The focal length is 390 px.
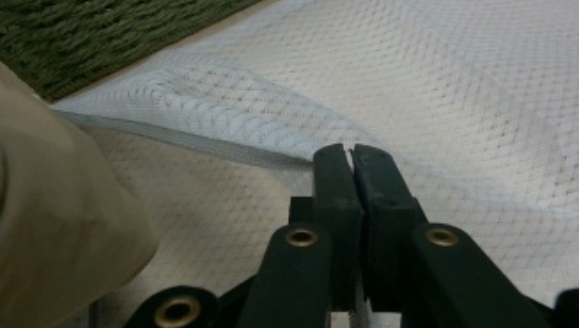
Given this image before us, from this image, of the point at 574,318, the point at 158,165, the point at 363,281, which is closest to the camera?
the point at 574,318

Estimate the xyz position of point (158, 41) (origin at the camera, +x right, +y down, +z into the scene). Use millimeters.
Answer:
(-88, -83, 264)

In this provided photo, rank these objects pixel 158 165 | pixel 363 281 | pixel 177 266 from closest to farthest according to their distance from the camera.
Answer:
pixel 363 281
pixel 177 266
pixel 158 165

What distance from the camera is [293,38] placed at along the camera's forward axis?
26.3cm

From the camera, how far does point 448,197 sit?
0.622ft

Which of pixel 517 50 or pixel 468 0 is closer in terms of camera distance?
pixel 517 50

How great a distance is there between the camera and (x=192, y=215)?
0.204m

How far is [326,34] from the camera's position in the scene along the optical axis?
26.2 centimetres

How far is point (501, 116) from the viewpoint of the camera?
0.705ft

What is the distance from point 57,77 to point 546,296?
0.294 m

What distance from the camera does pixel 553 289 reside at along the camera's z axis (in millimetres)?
167

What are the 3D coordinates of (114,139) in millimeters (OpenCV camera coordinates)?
(-102, -15, 231)

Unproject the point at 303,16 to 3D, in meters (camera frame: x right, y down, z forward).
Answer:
(0.010, -0.105, 0.272)

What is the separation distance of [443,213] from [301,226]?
13.5cm

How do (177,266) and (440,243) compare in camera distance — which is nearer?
(440,243)

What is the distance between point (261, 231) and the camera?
19.6 cm

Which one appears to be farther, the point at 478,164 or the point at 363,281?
the point at 478,164

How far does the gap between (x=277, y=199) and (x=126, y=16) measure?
0.488 feet

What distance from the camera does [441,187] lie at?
0.629ft

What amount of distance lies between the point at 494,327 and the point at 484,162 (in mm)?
174

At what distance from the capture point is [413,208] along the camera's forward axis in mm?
77

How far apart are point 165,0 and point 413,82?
164mm
